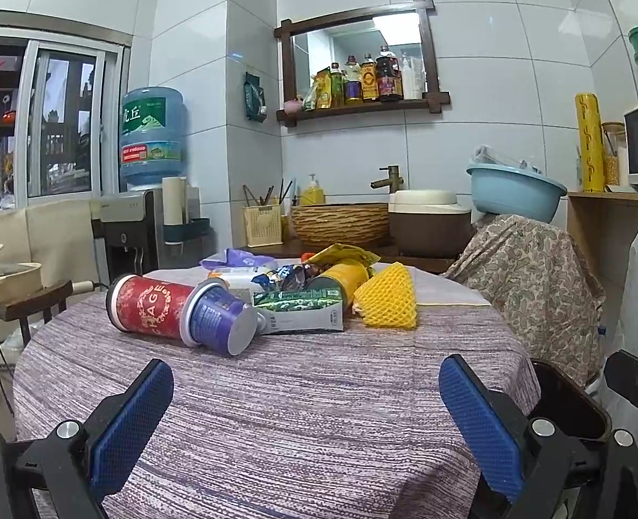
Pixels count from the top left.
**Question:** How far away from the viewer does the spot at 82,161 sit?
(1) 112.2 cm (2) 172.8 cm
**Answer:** (1)

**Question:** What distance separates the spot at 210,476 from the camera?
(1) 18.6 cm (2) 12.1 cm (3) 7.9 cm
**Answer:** (1)

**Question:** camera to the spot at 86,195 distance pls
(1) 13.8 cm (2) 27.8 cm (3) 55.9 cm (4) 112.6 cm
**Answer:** (4)

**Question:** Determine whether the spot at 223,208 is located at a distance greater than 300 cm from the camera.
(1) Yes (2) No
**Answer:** (2)

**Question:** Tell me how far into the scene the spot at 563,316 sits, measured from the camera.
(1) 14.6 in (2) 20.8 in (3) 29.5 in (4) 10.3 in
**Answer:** (3)

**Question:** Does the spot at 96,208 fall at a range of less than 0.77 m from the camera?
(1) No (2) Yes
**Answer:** (1)

